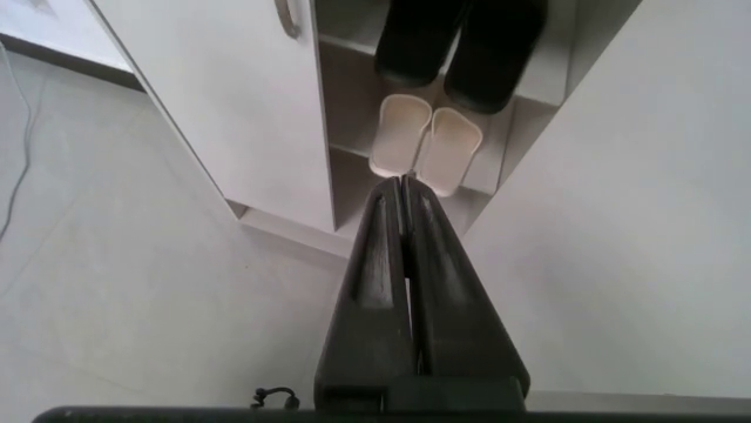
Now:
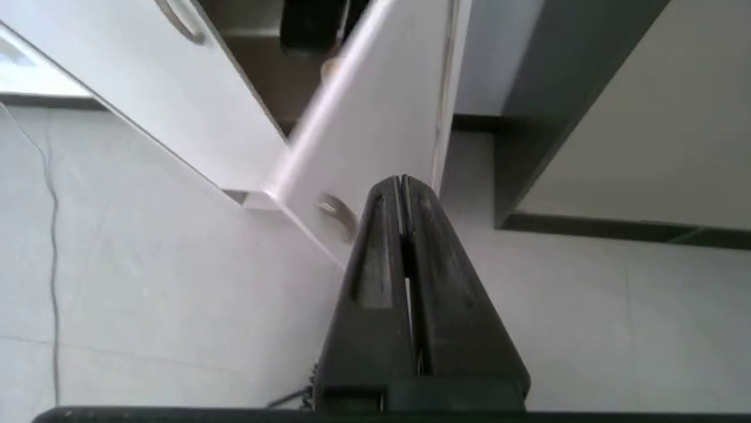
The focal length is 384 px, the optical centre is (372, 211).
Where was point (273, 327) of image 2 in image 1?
[241, 364]
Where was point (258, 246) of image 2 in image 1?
[245, 268]
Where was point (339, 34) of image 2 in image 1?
[442, 71]
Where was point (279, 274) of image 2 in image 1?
[262, 305]
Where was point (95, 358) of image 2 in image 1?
[15, 358]
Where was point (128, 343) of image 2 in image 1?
[63, 348]
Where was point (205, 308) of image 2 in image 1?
[168, 325]
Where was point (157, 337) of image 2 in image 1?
[101, 348]
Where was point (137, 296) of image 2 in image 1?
[91, 294]
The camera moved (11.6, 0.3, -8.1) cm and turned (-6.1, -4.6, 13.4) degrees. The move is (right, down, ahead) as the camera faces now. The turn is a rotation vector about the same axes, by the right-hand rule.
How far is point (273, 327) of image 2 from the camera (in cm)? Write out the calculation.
In image 1: (241, 364)
Lens distortion: small
Without the rotation = (241, 364) rotated by (6.1, 4.6, -13.4) degrees = (310, 337)
Shift in x = 310 - 273 = 37 px
Pixels from centre = 310 - 372 = -62 px
Depth = (focal length * move right - pixels from centre * move ahead) / shift = (384 * 11.6 - (-62) * (-8.1)) / 37 = (4454.4 - 502.2) / 37 = 3952.2 / 37 = 106.8 cm
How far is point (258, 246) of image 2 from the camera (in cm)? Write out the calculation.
In image 1: (245, 268)
Lens distortion: small
Without the rotation = (245, 268) rotated by (6.1, 4.6, -13.4) degrees = (291, 250)
Shift in x = 291 - 258 = 33 px
Pixels from centre = 291 - 372 = -81 px
Depth = (focal length * move right - pixels from centre * move ahead) / shift = (384 * 11.6 - (-81) * (-8.1)) / 33 = (4454.4 - 656.1) / 33 = 3798.3 / 33 = 115.1 cm
